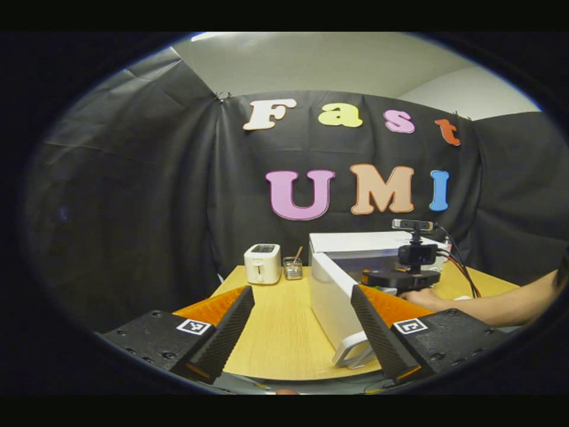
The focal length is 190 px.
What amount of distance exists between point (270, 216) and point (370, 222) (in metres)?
0.470

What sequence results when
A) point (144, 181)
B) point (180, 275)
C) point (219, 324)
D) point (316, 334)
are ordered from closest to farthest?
point (219, 324), point (316, 334), point (144, 181), point (180, 275)

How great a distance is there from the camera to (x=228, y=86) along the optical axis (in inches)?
43.88

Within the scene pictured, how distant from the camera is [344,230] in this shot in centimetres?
83.4

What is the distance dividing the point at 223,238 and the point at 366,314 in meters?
0.876

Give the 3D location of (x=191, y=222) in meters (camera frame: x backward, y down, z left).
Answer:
(-0.792, 0.042, 0.427)

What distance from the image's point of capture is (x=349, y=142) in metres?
0.786

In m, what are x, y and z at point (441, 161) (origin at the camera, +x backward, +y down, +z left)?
(-0.733, -0.342, -0.854)

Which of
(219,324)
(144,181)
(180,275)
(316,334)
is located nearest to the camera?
(219,324)

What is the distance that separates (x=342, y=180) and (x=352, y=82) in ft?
3.286

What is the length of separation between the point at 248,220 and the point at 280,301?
17.93 inches

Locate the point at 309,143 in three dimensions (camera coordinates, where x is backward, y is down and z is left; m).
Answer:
(-0.807, -0.363, -0.109)

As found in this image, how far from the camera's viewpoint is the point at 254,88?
3.632 feet

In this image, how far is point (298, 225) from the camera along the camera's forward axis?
2.809 ft

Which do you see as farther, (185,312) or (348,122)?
(348,122)

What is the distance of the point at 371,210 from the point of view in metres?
0.809

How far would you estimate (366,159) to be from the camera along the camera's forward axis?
2.581 feet

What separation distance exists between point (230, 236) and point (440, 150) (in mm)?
1251

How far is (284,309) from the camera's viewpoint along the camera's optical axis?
51.4cm

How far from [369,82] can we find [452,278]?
1.532m

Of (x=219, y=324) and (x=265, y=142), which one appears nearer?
(x=219, y=324)

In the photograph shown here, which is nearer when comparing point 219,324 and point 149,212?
point 219,324

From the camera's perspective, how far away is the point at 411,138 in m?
0.744
